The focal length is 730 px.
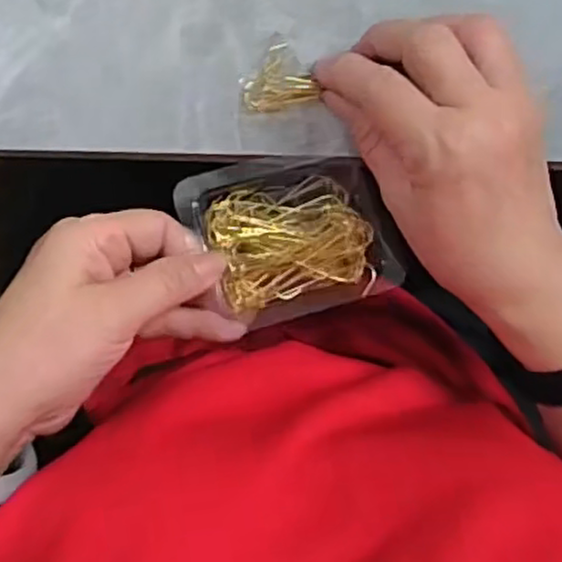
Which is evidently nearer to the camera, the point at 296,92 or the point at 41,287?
the point at 41,287

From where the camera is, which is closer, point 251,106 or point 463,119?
point 463,119

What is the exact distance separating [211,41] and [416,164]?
111mm

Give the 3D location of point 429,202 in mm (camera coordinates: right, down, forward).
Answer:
(60, -32, 290)

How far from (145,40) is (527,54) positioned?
179mm

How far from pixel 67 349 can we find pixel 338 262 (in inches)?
4.85

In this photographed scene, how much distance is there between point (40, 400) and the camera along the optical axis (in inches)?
11.19

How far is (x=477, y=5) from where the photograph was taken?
33.0cm

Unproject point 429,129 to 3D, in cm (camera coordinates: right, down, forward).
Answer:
(5.7, -5.9, 27.7)

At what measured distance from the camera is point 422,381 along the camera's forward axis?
372 mm

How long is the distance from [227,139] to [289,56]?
4.7cm

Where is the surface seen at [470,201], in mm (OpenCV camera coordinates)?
(75, -32, 283)

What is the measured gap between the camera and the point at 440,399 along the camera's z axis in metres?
0.349

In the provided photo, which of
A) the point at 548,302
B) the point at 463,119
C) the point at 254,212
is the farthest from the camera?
the point at 254,212

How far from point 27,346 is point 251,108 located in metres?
0.139

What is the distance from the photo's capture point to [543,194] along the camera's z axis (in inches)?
12.15

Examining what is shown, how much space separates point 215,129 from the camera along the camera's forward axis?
32.8cm

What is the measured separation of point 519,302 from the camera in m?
0.307

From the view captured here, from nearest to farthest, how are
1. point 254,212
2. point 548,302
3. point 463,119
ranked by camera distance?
point 463,119 → point 548,302 → point 254,212

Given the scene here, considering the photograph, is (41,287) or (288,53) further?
(288,53)

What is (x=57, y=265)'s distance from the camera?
0.939 feet

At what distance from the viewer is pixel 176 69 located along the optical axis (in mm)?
322

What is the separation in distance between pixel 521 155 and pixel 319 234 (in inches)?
3.67
